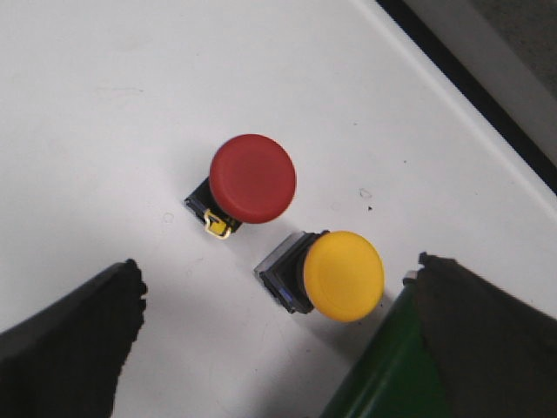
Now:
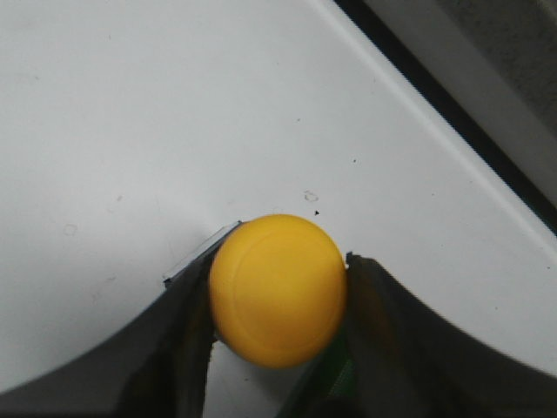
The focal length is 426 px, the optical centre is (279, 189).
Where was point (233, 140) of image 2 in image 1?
[298, 143]
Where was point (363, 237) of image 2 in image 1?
[410, 230]
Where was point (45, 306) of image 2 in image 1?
[151, 280]
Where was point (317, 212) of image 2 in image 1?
[370, 208]
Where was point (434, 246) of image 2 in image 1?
[475, 240]
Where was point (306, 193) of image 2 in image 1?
[361, 191]
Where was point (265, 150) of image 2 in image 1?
[326, 151]
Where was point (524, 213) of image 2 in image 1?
out of view
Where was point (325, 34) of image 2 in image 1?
[380, 44]
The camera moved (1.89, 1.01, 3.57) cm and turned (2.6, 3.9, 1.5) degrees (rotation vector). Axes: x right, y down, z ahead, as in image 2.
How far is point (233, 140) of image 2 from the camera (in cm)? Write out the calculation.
Same point in image 1: (298, 143)
Lens distortion: small
Without the rotation = (298, 143) rotated by (-2.6, -3.9, -1.5) degrees = (268, 162)
Shift in x = 268 - 233 = 35 px
Pixels from centre = 268 - 279 = -11 px
Depth = (focal length * move right - pixels from centre * move ahead) / shift = (426 * 1.89 - (-11) * 3.57) / 35 = (805.14 - (-39.27)) / 35 = 844.41 / 35 = 24.1 cm
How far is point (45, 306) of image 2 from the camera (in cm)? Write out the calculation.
Same point in image 1: (151, 280)
Lens distortion: small
Without the rotation = (151, 280) rotated by (-2.6, -3.9, -1.5) degrees = (120, 307)
Shift in x = 120 - 45 = 75 px
Pixels from centre = 120 - 279 = -159 px
Depth = (focal length * move right - pixels from centre * move ahead) / shift = (426 * 1.89 - (-159) * 3.57) / 75 = (805.14 - (-567.63)) / 75 = 1372.77 / 75 = 18.3 cm
